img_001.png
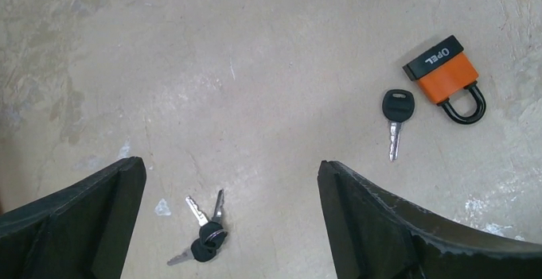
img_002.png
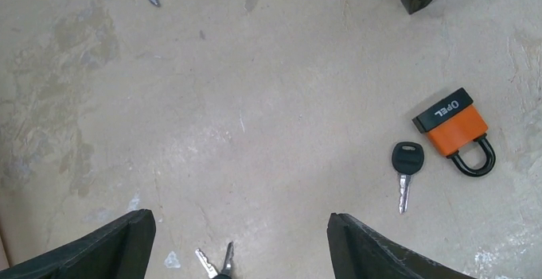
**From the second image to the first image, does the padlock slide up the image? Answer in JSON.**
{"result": "yes"}

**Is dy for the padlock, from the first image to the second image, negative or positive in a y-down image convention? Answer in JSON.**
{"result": "positive"}

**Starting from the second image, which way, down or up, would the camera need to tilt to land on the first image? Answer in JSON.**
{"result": "down"}

